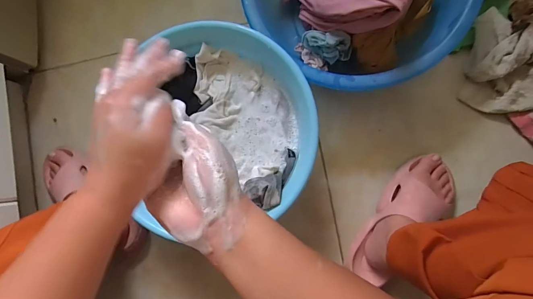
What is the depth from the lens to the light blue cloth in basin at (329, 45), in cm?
50.8
